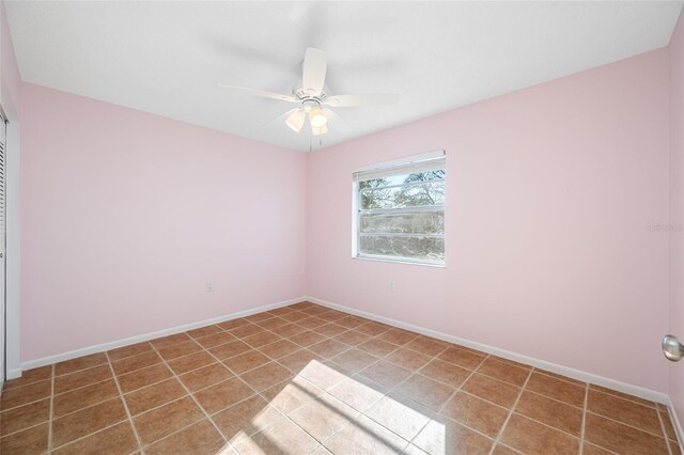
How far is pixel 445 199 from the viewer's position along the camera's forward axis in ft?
10.1

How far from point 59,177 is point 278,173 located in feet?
7.82

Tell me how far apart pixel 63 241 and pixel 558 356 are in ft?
14.5

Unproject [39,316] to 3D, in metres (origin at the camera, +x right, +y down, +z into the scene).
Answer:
(-2.61, 0.77, 2.48)

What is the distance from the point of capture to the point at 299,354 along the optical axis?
276cm

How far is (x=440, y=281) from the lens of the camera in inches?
123

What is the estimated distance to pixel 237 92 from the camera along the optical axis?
2.63 metres

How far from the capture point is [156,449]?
158cm

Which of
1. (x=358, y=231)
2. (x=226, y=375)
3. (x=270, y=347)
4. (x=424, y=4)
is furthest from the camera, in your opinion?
(x=358, y=231)

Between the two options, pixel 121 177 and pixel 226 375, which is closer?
pixel 226 375

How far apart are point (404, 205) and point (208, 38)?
8.60ft

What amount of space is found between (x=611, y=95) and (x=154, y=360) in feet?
14.3

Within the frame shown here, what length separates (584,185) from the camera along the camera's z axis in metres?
2.26

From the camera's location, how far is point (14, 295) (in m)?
2.29

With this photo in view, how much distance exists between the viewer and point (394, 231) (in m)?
3.77

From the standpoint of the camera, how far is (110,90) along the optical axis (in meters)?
2.57

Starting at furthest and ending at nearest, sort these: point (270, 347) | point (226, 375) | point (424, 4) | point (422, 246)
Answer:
1. point (422, 246)
2. point (270, 347)
3. point (226, 375)
4. point (424, 4)

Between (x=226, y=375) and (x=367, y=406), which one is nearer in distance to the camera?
(x=367, y=406)

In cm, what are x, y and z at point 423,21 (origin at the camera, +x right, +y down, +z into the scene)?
(50, -125, 175)

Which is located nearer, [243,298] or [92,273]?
[92,273]

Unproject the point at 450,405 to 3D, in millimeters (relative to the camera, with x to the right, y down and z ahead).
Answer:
(743, 1219, 1973)

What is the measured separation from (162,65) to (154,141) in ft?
3.87

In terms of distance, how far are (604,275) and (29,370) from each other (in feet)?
15.4
